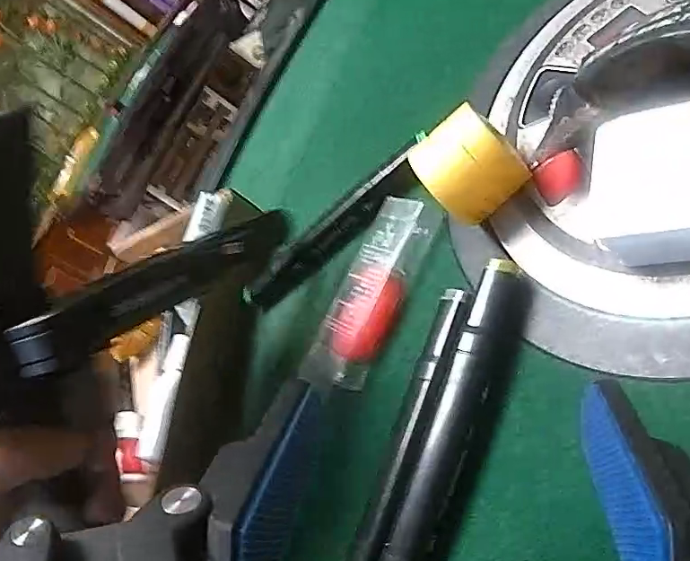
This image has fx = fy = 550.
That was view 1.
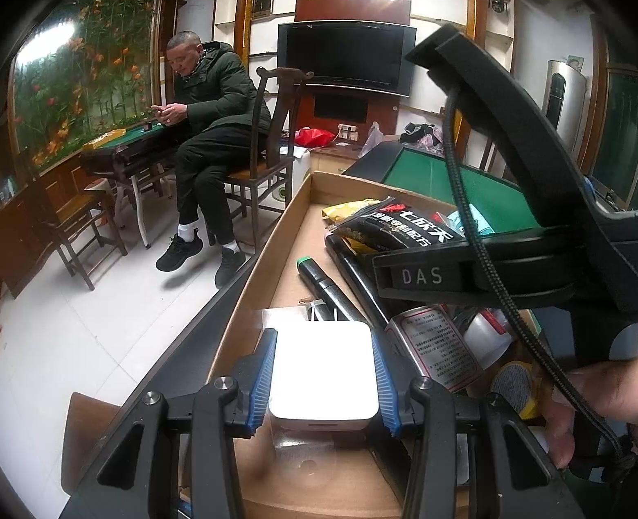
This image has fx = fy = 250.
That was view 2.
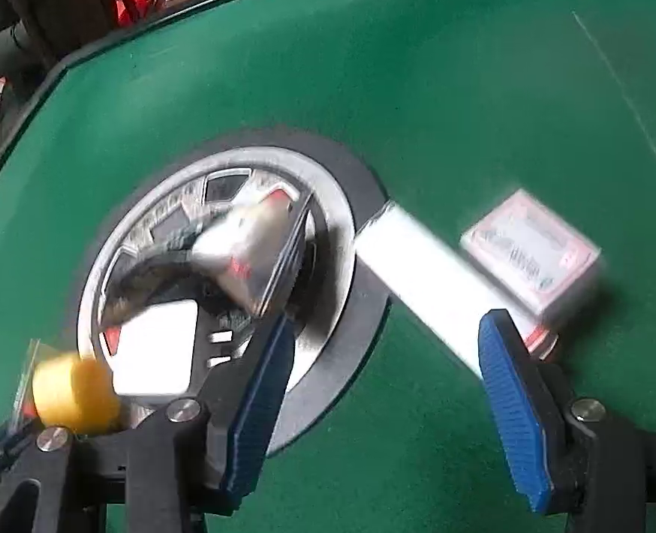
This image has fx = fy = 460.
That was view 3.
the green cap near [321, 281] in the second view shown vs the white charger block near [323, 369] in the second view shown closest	The white charger block.
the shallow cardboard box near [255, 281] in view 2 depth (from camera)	6 inches.
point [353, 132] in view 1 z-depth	13 inches.
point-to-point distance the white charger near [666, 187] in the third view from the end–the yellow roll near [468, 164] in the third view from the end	3 inches.
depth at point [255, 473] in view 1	3 inches.
